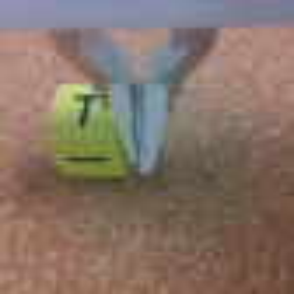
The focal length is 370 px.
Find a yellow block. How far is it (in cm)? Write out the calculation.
Location: (82, 134)
Opposite edges: (47, 131), (117, 131)
Apparent size = 117 - 47 = 70 px
True size ~ 3.2 cm
Depth = focal length * true size / apparent size = 370 * 3.2 / 70 = 16.9 cm
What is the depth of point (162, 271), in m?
0.16
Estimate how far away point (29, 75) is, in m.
0.24
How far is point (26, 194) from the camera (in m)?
0.18
